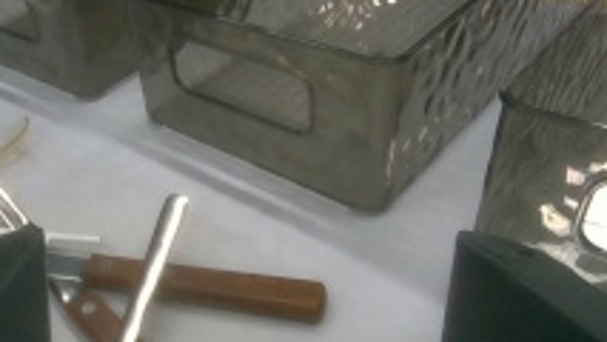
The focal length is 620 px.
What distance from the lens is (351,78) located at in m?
0.246

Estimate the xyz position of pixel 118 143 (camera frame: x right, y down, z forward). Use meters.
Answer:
(-0.102, -0.015, 0.332)

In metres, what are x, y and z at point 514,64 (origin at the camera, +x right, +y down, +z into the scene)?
(0.109, -0.056, 0.361)

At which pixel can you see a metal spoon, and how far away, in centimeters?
(129, 340), 21.2 centimeters

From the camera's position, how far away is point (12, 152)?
32.5 cm

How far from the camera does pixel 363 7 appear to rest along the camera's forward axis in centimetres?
45.6

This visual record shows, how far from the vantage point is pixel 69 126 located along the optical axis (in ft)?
1.134

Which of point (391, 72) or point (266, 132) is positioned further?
point (266, 132)

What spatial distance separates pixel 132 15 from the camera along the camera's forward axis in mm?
305

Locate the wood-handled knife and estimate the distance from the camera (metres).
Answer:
(200, 286), 0.237 metres

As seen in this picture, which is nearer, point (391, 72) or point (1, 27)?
point (391, 72)

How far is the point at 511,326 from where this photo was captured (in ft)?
0.291

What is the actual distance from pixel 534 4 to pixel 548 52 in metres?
0.118

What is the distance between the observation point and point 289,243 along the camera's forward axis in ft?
0.887

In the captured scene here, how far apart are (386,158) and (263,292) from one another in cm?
7.7

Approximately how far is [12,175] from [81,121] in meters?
0.057

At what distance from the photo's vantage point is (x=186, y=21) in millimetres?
283

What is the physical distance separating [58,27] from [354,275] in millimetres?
217

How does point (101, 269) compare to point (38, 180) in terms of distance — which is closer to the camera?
point (101, 269)
